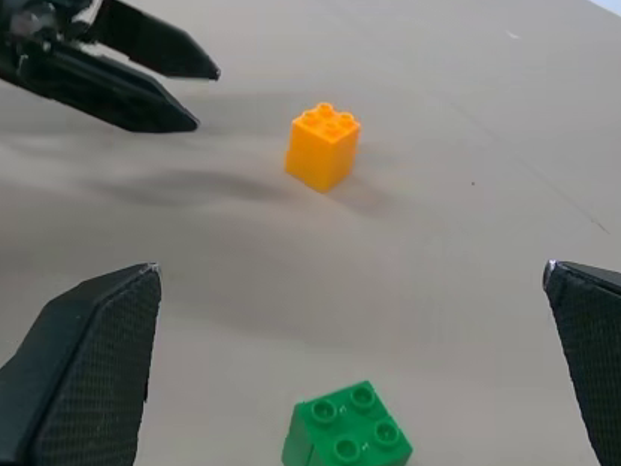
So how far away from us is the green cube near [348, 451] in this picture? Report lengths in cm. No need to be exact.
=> ~19 centimeters.
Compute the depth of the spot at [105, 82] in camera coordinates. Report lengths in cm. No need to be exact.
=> ~27 centimeters.
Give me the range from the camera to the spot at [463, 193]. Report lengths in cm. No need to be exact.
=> ~37 centimeters.
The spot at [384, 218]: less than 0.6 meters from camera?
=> Yes.
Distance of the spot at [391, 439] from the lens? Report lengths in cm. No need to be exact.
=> ~20 centimeters.
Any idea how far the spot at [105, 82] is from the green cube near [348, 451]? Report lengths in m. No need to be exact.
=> ~0.19 meters.
